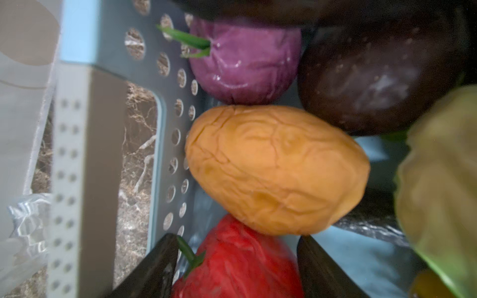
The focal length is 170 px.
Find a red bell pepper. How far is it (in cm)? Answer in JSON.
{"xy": [247, 266], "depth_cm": 7.5}
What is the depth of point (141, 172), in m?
0.137
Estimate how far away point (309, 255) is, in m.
0.078
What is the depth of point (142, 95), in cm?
13.3
